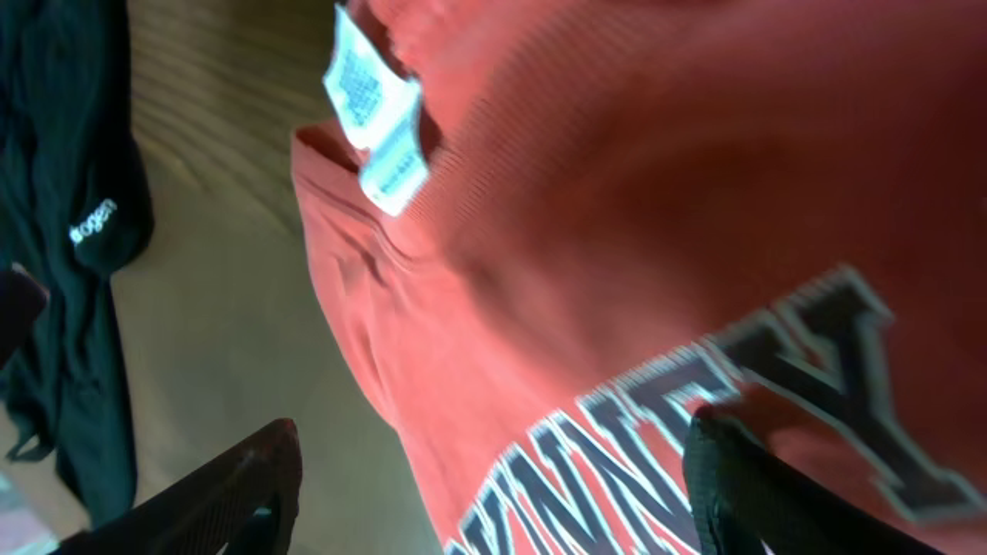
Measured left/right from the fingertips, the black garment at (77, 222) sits 25cm left.
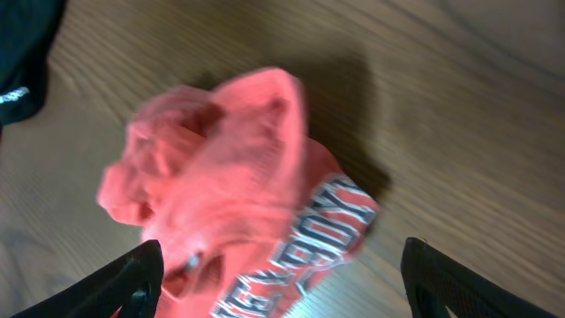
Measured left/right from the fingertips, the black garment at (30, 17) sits 30cm left.
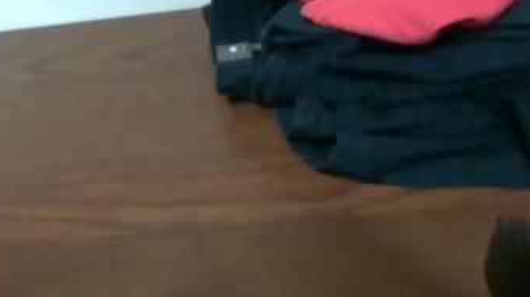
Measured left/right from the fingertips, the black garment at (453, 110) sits 15cm right.
